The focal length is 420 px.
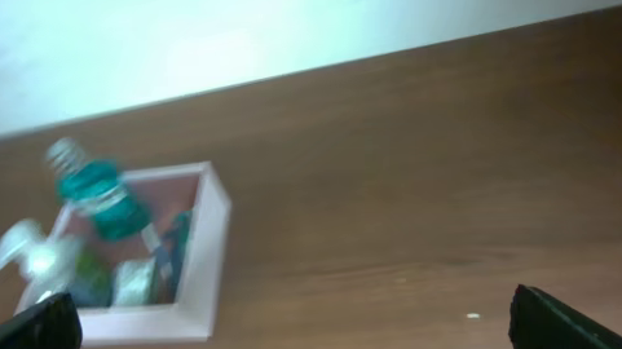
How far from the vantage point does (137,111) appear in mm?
783

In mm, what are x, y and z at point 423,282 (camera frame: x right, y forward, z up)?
(124, 481, -120)

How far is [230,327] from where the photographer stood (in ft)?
1.577

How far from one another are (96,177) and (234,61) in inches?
13.59

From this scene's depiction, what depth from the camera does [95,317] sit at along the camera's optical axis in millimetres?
425

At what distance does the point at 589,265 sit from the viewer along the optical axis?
46.5 cm

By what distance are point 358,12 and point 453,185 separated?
0.332m

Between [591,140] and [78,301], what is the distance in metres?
0.665

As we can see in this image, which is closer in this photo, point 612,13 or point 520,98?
point 520,98

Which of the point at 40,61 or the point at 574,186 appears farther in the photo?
the point at 40,61

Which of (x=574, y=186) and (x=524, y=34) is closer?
(x=574, y=186)

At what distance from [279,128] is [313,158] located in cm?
9.3

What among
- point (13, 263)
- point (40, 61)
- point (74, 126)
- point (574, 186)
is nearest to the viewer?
point (574, 186)

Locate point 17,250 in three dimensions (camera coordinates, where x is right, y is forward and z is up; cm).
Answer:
(-29.8, 40.3, -7.7)

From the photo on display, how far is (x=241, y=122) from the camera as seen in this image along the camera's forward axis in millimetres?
710

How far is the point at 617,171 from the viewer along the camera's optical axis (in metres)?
0.533

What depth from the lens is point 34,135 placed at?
0.795 metres

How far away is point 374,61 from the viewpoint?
2.479 ft

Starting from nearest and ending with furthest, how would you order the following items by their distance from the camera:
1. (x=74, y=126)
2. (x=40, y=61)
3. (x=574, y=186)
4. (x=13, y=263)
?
1. (x=574, y=186)
2. (x=13, y=263)
3. (x=40, y=61)
4. (x=74, y=126)

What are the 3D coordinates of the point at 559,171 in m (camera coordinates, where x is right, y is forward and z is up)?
(0.309, 0.547, 0.004)

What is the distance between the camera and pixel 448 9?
0.708 metres

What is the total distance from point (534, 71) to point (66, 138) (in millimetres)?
825

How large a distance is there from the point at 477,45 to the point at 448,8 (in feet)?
0.279
